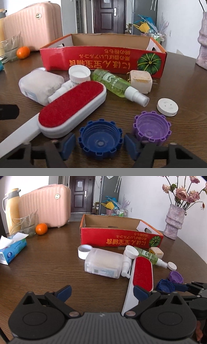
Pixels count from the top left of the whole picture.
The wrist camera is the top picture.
The distance from the camera to the blue cap at pixel 100,141 is 5.2 inches.
The scene depth at the purple cap at pixel 151,129 is 6.1 inches.
The scene depth at pixel 136,21 is 101.5 inches.
The white disc at pixel 167,108 appears at a camera distance of 7.9 inches.
The picture puts the red lint brush at pixel 71,104 at a depth of 7.2 inches.
Measured from the camera, the red cardboard box at pixel 99,61 is 12.3 inches away.
The actual distance between the red lint brush at pixel 71,104 and the blue cap at pixel 100,141 is close to 2.9 inches.
